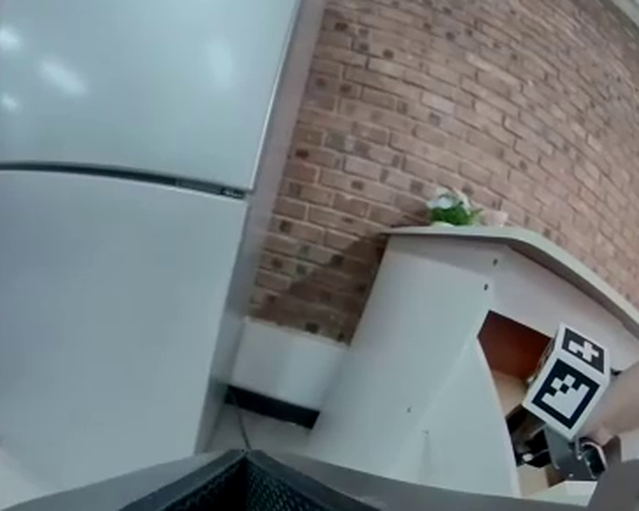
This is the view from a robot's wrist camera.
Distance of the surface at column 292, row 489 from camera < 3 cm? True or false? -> False.
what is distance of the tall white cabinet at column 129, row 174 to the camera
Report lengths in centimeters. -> Approx. 22.9 cm.
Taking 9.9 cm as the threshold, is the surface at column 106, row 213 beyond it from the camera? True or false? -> True.
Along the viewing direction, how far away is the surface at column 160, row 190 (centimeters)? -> Approx. 23.3 cm.
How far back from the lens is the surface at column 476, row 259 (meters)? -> Approx. 0.363 m.
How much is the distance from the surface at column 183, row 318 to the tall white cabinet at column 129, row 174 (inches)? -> Approx. 6.5 in.
